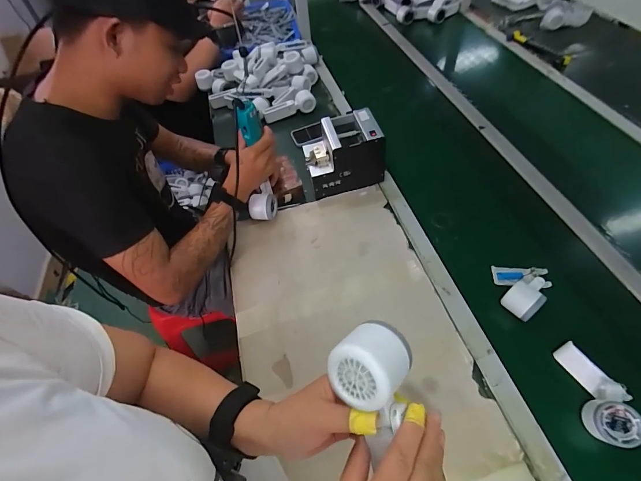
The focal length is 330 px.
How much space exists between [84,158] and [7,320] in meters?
0.463

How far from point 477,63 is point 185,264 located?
4.297ft

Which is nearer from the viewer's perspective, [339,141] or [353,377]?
[353,377]

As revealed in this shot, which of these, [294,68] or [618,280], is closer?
[618,280]

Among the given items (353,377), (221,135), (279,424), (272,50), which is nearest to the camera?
(353,377)

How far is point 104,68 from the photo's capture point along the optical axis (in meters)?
0.524

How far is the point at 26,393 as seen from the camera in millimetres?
196

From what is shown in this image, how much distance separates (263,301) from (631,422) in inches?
24.27

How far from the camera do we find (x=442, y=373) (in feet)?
1.843

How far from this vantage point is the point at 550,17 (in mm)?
1139

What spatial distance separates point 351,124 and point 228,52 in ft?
2.339

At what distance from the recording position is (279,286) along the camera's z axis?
2.384ft

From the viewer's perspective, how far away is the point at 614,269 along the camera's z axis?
668 millimetres

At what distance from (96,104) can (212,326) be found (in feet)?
2.240

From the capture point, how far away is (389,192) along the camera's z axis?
0.822 m

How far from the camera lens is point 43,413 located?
19.7 cm

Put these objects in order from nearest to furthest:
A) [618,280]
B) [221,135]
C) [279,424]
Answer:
1. [279,424]
2. [618,280]
3. [221,135]

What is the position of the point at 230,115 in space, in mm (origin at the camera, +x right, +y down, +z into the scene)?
(-290, -399, 1073)

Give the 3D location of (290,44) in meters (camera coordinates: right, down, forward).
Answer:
(-0.107, -0.704, 1.203)

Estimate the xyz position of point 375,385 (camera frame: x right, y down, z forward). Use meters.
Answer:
(0.043, 0.114, 0.263)

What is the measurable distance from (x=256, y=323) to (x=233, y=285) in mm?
107

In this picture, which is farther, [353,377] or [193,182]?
[193,182]

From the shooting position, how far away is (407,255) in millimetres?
710
